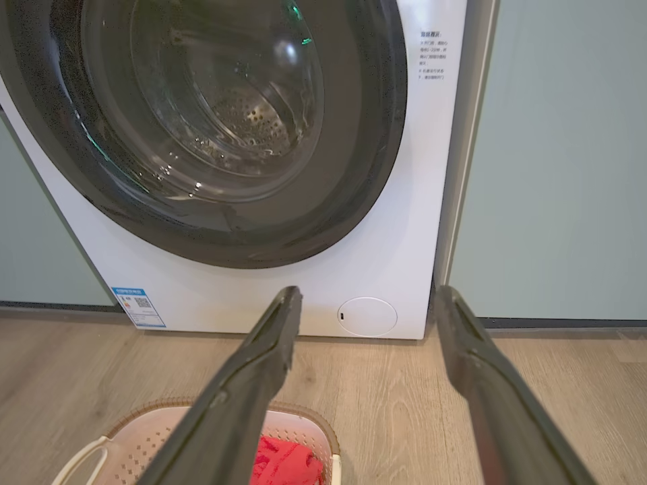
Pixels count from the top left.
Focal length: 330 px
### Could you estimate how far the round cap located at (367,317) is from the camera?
62.9 cm

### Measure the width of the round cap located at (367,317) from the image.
10.9 cm

